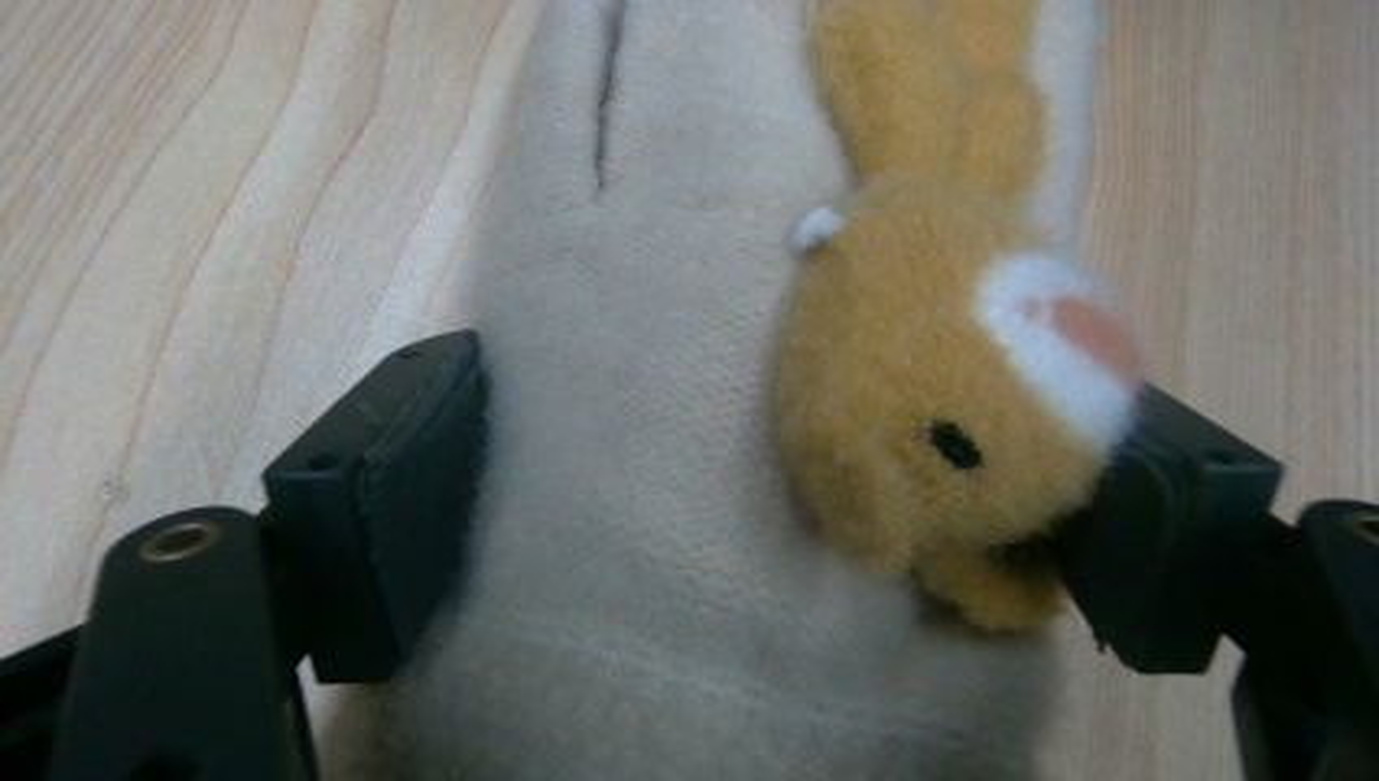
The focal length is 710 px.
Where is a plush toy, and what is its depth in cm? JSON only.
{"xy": [954, 372], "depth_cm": 6.0}
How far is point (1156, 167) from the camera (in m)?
0.13
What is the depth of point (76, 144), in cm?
11.4
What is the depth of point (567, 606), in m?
0.07
